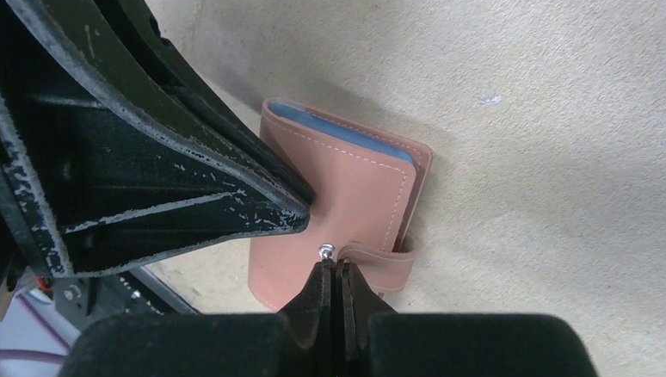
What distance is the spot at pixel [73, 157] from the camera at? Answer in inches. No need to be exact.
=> 4 in
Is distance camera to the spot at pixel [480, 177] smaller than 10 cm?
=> nope
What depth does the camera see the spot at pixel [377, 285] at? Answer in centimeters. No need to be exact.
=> 16 cm
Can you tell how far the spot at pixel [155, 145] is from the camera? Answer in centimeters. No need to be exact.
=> 11 cm
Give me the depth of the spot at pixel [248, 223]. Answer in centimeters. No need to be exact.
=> 14 cm
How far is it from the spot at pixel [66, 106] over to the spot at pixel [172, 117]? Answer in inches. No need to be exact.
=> 1 in
